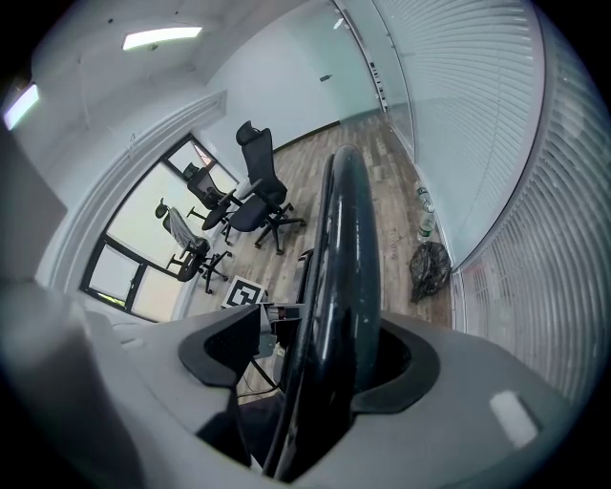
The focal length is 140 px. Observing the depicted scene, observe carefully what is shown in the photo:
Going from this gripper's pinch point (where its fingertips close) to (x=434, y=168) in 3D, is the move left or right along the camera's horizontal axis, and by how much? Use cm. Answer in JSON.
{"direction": "right", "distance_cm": 84.7}

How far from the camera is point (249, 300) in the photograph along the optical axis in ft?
0.831

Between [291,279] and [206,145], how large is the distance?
327.7cm

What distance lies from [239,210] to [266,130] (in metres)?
0.762

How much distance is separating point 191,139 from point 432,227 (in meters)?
3.999

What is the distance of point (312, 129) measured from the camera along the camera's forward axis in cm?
257.5

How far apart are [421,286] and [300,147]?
3.017 m

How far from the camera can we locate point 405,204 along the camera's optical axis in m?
1.022

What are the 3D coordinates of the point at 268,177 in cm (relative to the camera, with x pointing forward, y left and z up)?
(117.6, 35.0, 56.0)

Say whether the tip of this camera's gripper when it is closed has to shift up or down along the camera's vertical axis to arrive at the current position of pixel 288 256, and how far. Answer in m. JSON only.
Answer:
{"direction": "down", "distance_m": 0.092}

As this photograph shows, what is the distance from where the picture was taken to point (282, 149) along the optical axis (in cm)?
306.4

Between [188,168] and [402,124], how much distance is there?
2.721 m

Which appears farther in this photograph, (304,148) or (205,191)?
(304,148)

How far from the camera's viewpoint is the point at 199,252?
1.316 meters

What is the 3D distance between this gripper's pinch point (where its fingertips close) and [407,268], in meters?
0.968

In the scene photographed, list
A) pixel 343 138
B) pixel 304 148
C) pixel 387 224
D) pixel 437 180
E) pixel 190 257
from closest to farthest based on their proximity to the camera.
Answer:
pixel 437 180
pixel 387 224
pixel 190 257
pixel 343 138
pixel 304 148

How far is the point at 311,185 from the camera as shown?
1.726 meters

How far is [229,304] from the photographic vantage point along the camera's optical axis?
0.793ft

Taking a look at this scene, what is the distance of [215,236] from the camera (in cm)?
229.8

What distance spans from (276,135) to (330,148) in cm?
160.0

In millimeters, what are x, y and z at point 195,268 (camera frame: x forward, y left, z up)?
(1302, 1224, -303)

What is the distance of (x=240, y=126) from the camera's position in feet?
8.551

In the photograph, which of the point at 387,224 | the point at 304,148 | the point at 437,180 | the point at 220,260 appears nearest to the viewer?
the point at 437,180

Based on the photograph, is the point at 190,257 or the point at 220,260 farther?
the point at 220,260

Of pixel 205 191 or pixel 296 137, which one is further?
pixel 296 137

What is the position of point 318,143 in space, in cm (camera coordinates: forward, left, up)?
(232.6, -17.8, 177.3)

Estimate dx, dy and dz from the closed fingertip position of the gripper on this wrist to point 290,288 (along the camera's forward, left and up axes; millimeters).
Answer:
(1031, 140, -341)
